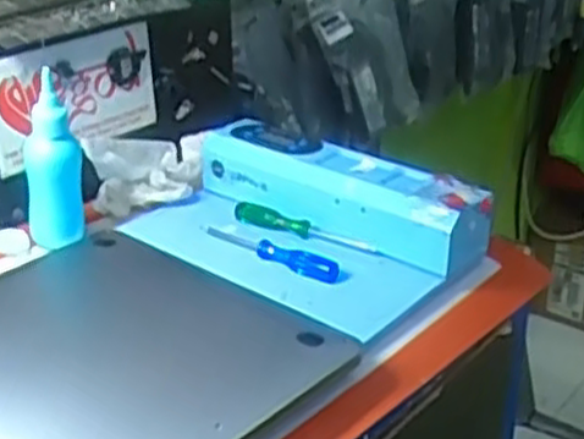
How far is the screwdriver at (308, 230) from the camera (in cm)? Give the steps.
Opposite edges: (234, 209), (378, 250)
True size across the view ~ 9.8 cm
Size in pixels = sqrt((378 - 234)**2 + (250 - 209)**2) = 150 px
Focal length ~ 920 px
Depth = focal length * true size / size in pixels = 920 * 9.8 / 150 = 60.1 cm
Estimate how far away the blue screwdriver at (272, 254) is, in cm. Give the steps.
Opposite edges: (206, 232), (340, 275)
True size across the view ~ 8.8 cm
Size in pixels = sqrt((340 - 206)**2 + (275 - 232)**2) = 141 px
Depth = focal length * true size / size in pixels = 920 * 8.8 / 141 = 57.4 cm
